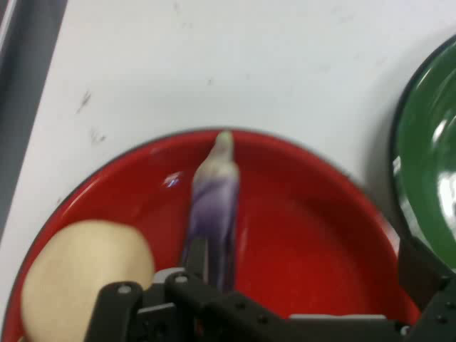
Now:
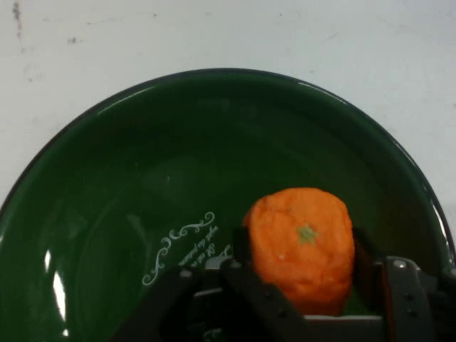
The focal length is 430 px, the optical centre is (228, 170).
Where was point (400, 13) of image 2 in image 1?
out of view
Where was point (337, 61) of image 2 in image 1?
out of view
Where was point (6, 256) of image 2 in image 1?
[403, 163]
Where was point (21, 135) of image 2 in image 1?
[345, 72]
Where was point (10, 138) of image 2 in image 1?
[335, 75]
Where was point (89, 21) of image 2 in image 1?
out of view
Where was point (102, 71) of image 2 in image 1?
[404, 14]
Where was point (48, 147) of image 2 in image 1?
[417, 76]
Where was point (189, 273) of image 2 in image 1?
on the gripper
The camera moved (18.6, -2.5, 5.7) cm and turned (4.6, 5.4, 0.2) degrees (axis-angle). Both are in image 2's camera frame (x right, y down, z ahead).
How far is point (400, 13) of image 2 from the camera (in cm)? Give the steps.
Match in image 1: out of view, so can't triangulate
Depth by eye ~ 28.8 cm
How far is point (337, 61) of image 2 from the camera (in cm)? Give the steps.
Match in image 1: out of view, so can't triangulate
Depth by eye ~ 27.7 cm
